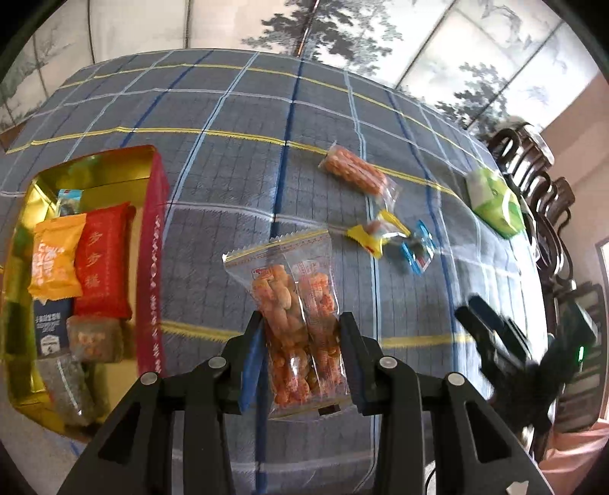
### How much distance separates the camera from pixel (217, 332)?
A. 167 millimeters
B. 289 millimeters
A

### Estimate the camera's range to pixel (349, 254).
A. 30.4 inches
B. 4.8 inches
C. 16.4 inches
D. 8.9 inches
D

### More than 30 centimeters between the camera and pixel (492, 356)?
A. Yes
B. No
B

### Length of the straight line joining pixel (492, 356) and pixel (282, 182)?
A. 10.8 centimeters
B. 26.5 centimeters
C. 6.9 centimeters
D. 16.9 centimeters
B

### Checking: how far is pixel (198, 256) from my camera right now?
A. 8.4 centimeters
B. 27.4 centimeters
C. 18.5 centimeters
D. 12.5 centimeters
C

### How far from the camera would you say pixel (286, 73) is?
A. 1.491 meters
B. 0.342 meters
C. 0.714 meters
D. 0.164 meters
B

